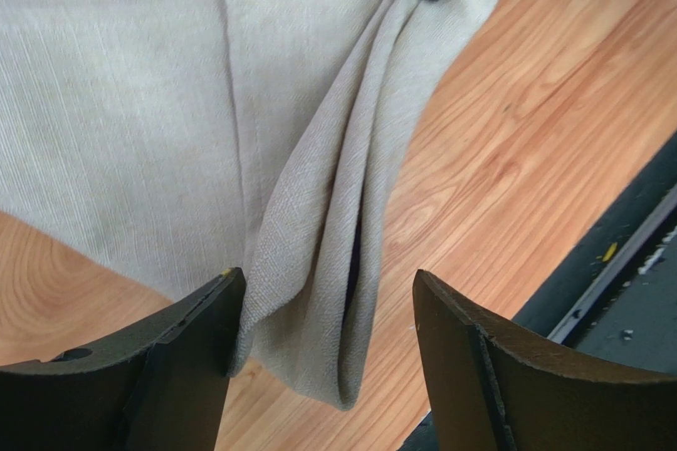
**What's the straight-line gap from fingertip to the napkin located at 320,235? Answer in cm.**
1.7

